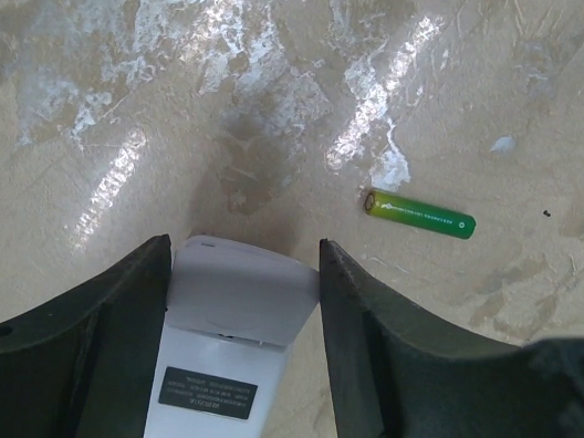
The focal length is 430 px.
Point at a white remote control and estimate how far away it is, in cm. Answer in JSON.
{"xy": [240, 322], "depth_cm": 14.7}
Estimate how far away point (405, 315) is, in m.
0.08
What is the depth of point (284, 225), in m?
0.17
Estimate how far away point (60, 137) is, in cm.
16.4
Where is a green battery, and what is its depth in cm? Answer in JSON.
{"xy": [421, 216], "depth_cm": 16.8}
